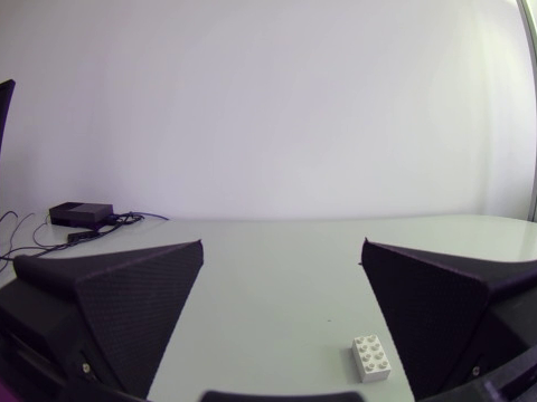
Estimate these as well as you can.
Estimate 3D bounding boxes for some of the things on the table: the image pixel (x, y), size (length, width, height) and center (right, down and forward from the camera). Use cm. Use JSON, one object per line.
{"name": "white lego brick", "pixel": [371, 362], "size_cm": [6.1, 3.4, 2.1], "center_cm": [11.7, 19.1, 24.5]}

